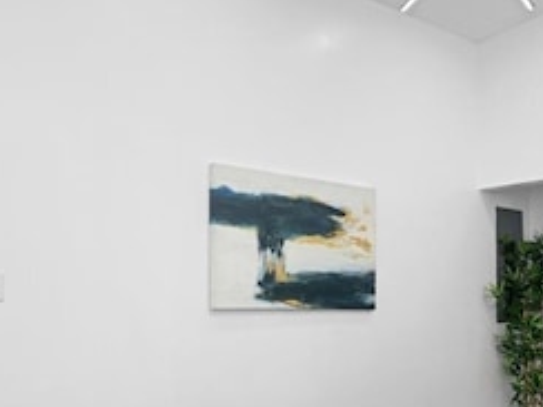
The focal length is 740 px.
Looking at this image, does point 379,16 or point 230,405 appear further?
point 379,16

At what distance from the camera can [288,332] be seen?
164 inches

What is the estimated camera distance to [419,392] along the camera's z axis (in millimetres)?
4843

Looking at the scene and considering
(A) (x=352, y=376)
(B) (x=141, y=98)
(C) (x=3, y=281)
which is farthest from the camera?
(A) (x=352, y=376)

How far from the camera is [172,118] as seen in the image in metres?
3.80

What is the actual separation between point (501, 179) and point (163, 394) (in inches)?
117

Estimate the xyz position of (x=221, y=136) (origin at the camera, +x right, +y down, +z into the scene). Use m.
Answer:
(-0.27, -0.34, 4.00)

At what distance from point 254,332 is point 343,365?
28.9 inches

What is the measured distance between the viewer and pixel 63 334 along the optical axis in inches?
128

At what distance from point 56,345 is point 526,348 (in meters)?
3.47

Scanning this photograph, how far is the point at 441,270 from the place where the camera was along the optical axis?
16.8 ft

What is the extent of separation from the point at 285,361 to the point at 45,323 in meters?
1.47

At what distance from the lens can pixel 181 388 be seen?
3.65m

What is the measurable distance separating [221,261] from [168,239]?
34 cm

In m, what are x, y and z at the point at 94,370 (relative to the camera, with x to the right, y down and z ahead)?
(-0.82, 0.77, 3.34)

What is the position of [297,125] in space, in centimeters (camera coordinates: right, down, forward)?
(14, -43, 438)

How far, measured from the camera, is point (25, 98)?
3.29 meters

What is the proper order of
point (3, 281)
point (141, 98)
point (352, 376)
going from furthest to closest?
point (352, 376) > point (141, 98) > point (3, 281)

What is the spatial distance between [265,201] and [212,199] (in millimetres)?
366

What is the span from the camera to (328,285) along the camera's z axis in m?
4.37

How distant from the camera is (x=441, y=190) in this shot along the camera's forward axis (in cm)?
519

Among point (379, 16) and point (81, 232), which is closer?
point (81, 232)

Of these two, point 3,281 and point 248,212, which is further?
point 248,212
